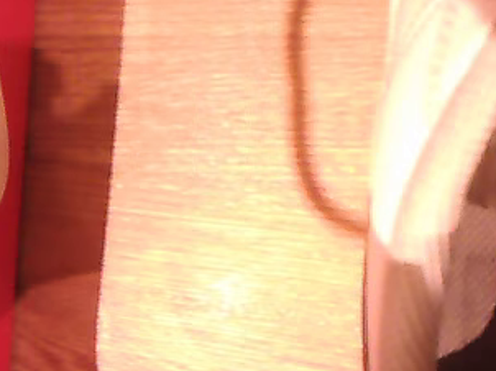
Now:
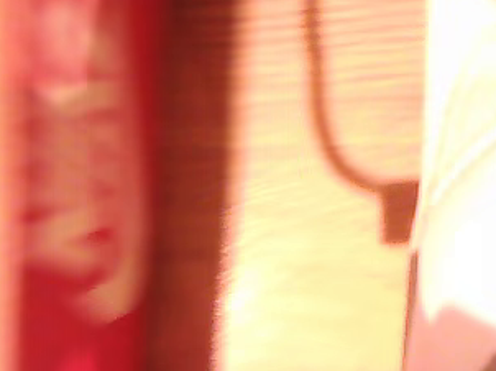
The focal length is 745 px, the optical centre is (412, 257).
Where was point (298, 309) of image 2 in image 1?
[181, 225]
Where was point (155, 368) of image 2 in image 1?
[25, 292]
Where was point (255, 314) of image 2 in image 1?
[133, 231]
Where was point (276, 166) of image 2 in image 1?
[153, 59]
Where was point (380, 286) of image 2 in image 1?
[272, 199]
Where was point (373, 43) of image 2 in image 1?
out of view
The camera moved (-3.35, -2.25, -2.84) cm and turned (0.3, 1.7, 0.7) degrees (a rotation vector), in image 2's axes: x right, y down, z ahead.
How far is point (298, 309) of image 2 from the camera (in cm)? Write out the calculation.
Same point in image 1: (181, 225)
Lens distortion: small
Without the rotation = (181, 225) rotated by (-0.3, -1.7, -0.7) degrees = (156, 232)
Disparity in x = 156 - 298 = -142 px
Pixels from centre = 156 - 412 = -256 px
Depth = (focal length * move right - pixels from centre * move ahead) / disparity = (745 * (-3.35) - (-256) * (-2.84)) / (-142) = (-2495.75 - 727.04) / (-142) = -3222.79 / (-142) = 22.7 cm
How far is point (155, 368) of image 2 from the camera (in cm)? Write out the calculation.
Same point in image 1: (25, 292)
Lens distortion: small
Without the rotation = (25, 292) rotated by (-0.3, -1.7, -0.7) degrees = (-3, 301)
Disparity in x = -3 - 155 = -158 px
Pixels from centre = -3 - 412 = -415 px
Depth = (focal length * move right - pixels from centre * move ahead) / disparity = (745 * (-3.35) - (-415) * (-2.84)) / (-158) = (-2495.75 - 1178.6) / (-158) = -3674.35 / (-158) = 23.3 cm
